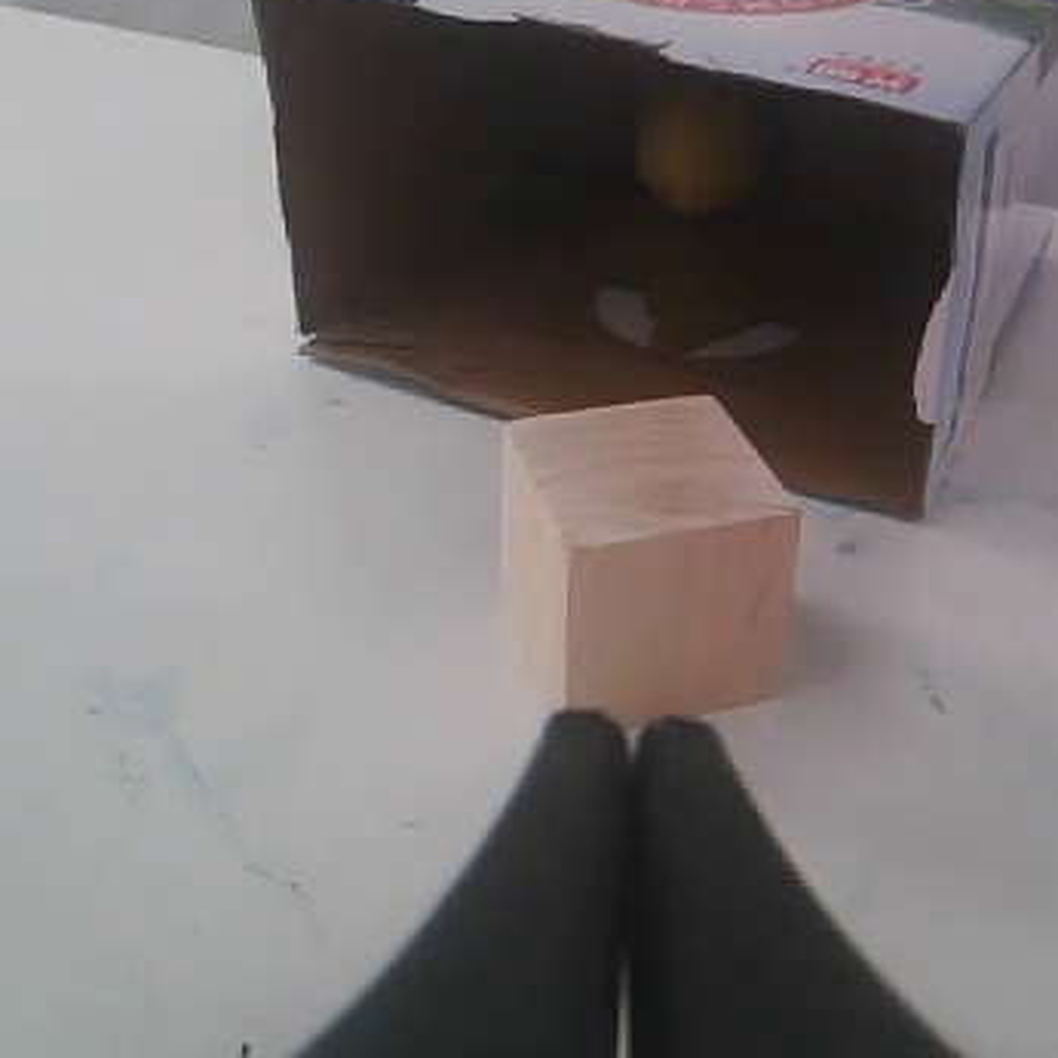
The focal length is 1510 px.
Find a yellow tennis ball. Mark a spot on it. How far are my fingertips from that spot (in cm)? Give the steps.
Where the fingertips would meet: at (624, 831), depth ≈ 12.0 cm
Yellow tennis ball: at (697, 151), depth ≈ 62.7 cm
Forward = object depth - fingertip depth = 62.7 - 12.0 = 50.7 cm
Right of the fingertips ≈ 2.8 cm
Down from the fingertips ≈ -14.7 cm
Distance = √(forward² + right² + down²) = √(50.7² + 2.8² + (-14.7)²) = 52.9 cm
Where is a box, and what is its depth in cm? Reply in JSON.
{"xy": [575, 157], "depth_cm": 67.7}
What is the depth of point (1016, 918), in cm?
33.8
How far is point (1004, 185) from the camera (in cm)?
46.4
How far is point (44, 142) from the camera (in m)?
0.704
